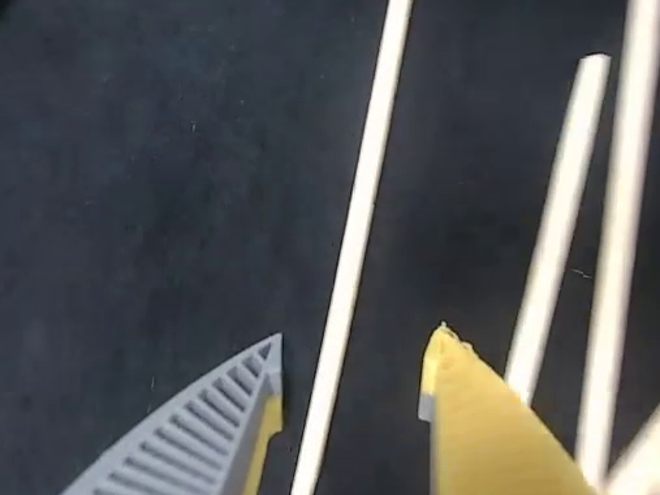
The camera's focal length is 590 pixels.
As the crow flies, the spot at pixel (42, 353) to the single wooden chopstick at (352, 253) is 4.1 inches.
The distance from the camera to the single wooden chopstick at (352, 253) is 7.2 inches.
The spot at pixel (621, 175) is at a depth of 7.0 inches.
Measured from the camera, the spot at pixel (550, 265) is 7.2 inches away.
